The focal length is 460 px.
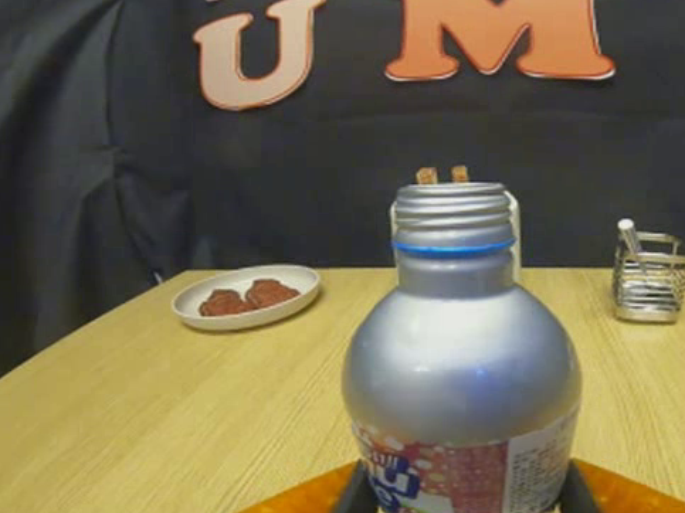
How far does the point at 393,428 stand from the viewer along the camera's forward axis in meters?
0.10

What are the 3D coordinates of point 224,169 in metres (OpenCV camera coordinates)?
(-0.264, -0.218, 0.960)

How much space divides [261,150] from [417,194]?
85.1 centimetres

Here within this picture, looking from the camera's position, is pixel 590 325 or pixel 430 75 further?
pixel 430 75

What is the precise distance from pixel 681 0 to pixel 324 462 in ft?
2.98

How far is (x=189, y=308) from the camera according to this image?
2.162 feet

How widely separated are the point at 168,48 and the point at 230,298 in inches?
30.30

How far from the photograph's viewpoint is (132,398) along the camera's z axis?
1.390 feet

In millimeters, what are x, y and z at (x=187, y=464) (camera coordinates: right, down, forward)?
(-133, 178, 310)

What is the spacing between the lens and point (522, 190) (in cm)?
71.2

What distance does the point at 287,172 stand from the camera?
891 millimetres

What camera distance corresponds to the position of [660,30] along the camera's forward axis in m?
0.53

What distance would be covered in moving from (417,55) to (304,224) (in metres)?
0.42

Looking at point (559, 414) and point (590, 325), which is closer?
point (559, 414)

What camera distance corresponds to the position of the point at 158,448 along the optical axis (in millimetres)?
334

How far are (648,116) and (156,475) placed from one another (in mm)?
833

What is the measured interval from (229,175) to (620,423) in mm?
893

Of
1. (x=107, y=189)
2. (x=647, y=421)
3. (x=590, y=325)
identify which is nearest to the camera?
(x=647, y=421)

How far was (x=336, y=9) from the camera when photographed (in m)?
0.76

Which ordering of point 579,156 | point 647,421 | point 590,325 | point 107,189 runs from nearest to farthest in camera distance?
point 647,421, point 590,325, point 579,156, point 107,189

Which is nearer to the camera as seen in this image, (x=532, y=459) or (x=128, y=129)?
(x=532, y=459)

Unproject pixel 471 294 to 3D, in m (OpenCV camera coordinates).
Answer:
(0.030, 0.010, 0.105)

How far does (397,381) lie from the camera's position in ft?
0.34
